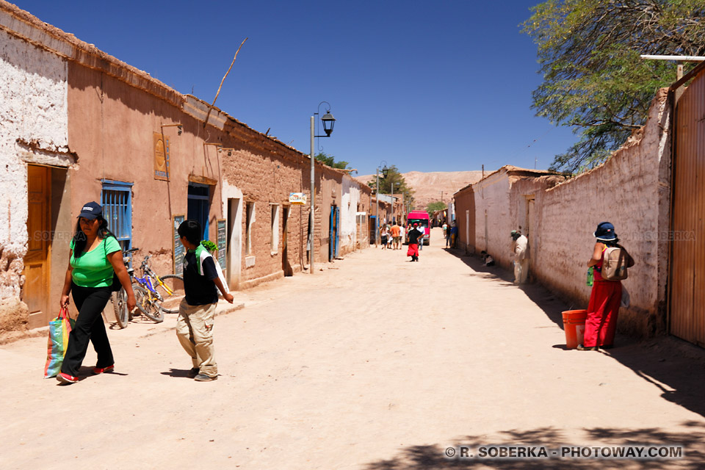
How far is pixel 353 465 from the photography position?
134 inches

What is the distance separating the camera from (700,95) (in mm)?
5918

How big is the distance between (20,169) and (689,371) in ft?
24.6

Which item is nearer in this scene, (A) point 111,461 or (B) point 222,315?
(A) point 111,461

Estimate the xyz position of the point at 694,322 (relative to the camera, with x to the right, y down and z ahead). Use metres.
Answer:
(3.53, 0.90, 5.84)

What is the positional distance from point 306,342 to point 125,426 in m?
3.72

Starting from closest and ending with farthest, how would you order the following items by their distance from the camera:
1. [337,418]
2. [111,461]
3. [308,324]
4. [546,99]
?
[111,461], [337,418], [308,324], [546,99]

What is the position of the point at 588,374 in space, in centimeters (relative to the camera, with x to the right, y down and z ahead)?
(237, 140, 567)

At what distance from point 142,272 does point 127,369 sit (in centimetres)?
363

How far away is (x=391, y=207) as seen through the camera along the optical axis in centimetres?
5378

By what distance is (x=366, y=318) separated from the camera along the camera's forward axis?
9820 millimetres

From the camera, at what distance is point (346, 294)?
527 inches

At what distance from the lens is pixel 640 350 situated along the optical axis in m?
6.50

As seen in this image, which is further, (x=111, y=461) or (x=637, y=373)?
(x=637, y=373)

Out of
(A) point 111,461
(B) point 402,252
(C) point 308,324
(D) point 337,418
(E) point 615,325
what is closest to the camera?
(A) point 111,461

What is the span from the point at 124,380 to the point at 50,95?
3913 millimetres

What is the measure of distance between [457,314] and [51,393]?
6.92 m

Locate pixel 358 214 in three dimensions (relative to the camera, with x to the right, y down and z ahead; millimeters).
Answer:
(364, -1177, 33000)

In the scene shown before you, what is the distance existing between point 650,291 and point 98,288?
6165mm

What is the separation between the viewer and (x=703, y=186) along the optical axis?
5.77m

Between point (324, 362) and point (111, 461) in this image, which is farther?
point (324, 362)

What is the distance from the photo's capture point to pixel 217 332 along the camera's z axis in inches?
336

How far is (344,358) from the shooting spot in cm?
669
